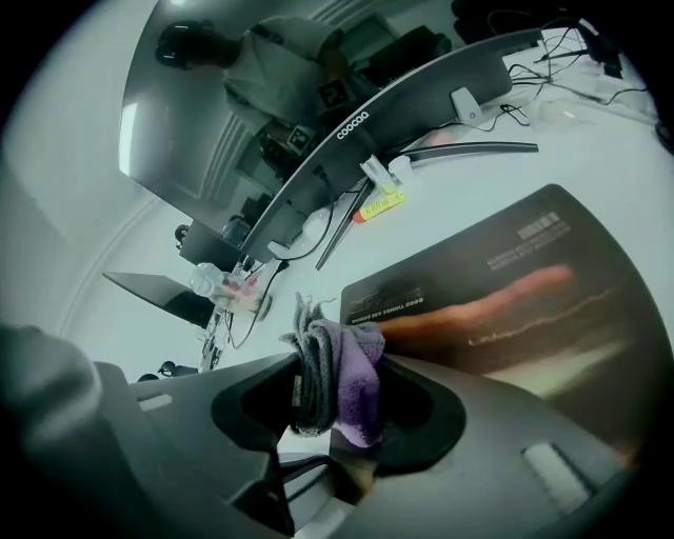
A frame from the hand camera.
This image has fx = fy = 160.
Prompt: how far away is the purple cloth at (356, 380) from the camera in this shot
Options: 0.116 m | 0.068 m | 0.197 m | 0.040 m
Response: 0.068 m

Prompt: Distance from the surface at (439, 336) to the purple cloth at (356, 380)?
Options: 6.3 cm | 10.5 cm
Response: 6.3 cm

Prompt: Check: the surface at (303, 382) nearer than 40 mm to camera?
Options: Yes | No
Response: No

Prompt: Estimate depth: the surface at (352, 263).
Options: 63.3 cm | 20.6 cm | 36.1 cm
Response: 20.6 cm

